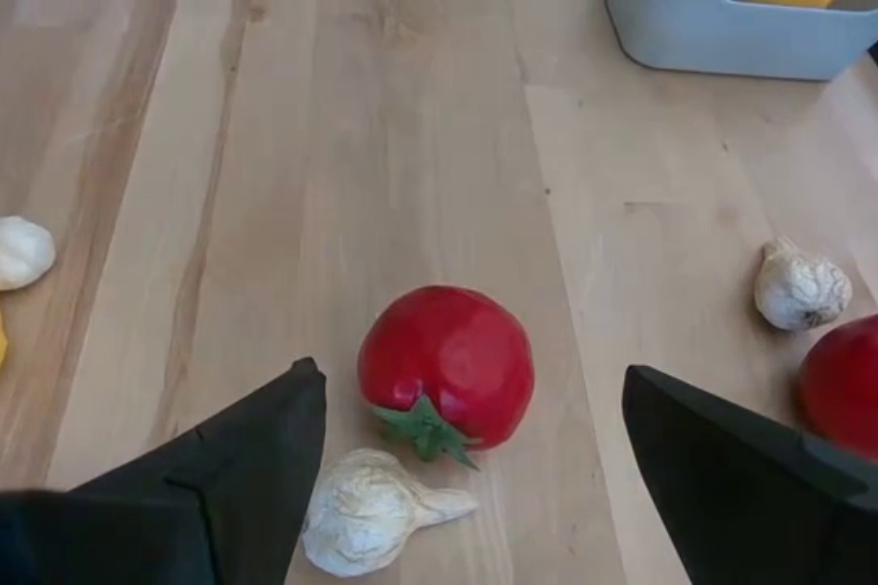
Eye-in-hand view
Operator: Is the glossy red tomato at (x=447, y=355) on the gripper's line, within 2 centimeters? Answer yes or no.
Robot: no
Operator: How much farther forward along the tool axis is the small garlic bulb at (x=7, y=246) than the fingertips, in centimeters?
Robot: 12.9 centimeters
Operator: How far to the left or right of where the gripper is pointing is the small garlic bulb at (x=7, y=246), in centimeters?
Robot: 19.9 centimeters left
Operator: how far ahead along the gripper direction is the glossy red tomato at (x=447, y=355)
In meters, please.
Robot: 0.073 meters
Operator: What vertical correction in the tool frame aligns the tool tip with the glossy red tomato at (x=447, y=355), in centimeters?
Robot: 3.0 centimeters down
